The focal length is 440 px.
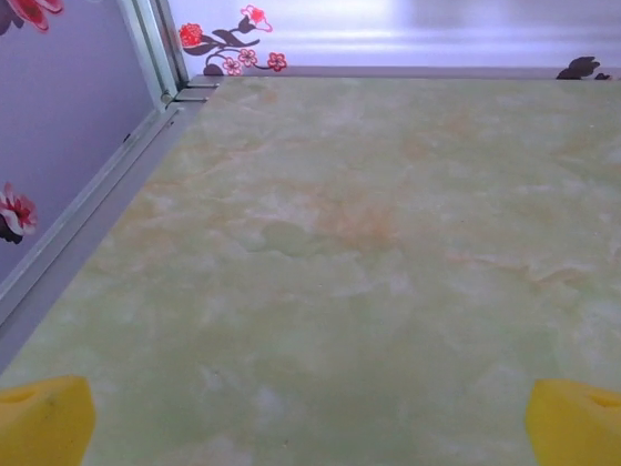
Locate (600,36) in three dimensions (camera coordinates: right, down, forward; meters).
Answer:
(0.250, -0.170, 0.377)

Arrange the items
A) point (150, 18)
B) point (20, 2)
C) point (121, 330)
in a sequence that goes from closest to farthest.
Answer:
1. point (121, 330)
2. point (20, 2)
3. point (150, 18)

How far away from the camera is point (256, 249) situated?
9.92 inches

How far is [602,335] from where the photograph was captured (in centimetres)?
19.6

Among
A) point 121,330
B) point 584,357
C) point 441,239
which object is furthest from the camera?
point 441,239

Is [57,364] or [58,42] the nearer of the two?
[57,364]

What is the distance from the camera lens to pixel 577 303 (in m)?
0.209

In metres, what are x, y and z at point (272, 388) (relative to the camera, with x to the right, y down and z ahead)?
(-0.017, 0.068, 0.189)

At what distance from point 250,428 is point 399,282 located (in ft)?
0.336

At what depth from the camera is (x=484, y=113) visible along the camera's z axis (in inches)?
13.42

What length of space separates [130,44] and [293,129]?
0.209 metres

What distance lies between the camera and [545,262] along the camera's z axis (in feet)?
0.751

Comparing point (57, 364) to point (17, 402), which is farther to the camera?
point (57, 364)

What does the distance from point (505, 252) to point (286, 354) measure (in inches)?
5.10

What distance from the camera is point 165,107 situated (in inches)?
17.19

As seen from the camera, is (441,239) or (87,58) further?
(87,58)

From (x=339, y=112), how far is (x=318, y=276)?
0.578 feet

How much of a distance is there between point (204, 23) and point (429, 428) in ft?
1.384

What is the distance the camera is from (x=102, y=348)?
211 millimetres

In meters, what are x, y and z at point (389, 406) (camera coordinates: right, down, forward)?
(0.033, 0.072, 0.180)

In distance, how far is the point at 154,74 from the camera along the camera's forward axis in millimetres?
450

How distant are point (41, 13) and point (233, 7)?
17.0cm

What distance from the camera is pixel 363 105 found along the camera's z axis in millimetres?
364
